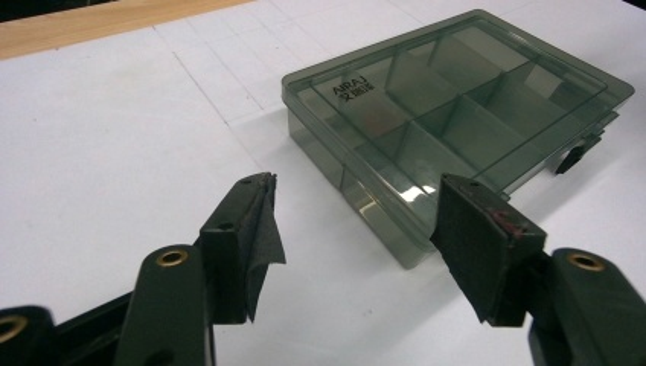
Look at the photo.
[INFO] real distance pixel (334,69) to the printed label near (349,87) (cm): 2
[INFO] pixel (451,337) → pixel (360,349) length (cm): 5
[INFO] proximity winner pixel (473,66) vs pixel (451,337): pixel (451,337)
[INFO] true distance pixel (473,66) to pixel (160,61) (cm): 25
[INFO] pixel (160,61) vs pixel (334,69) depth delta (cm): 6
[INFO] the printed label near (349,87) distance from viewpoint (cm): 21
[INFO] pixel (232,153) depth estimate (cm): 23
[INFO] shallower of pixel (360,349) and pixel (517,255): pixel (517,255)
